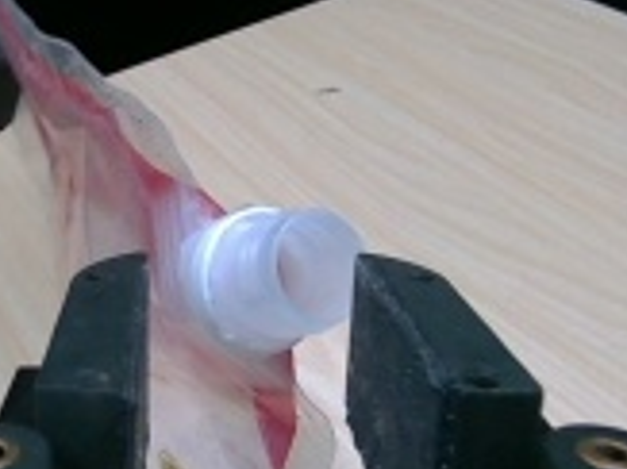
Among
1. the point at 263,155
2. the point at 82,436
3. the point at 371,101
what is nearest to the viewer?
the point at 82,436

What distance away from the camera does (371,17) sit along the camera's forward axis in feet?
2.01

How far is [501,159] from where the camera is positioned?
1.561ft

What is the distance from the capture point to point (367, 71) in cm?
55.3

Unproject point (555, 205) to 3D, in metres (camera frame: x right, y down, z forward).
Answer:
(0.119, -0.014, 0.444)

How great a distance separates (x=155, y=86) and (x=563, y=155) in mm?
252

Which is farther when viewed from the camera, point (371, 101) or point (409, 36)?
point (409, 36)

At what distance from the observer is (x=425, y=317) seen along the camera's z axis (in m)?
0.09

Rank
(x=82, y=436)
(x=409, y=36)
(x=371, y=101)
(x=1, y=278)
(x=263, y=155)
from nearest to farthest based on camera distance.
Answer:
(x=82, y=436) < (x=1, y=278) < (x=263, y=155) < (x=371, y=101) < (x=409, y=36)

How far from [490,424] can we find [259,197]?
1.232 feet

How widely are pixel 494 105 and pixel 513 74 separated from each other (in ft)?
0.13

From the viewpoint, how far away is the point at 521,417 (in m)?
0.08

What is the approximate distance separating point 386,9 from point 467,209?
0.23 meters

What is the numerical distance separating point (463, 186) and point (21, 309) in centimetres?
23.6

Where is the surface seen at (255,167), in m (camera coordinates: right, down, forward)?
(-0.033, -0.038, 0.472)

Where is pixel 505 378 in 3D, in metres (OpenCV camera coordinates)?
(0.017, 0.013, 0.080)

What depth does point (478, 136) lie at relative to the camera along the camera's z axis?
494 mm

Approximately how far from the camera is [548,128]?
498 mm

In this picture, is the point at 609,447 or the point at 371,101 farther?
the point at 371,101

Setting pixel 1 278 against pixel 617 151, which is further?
pixel 617 151

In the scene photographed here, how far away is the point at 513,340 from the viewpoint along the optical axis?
37.1 centimetres

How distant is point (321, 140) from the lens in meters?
0.49

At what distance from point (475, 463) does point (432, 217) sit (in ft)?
1.19
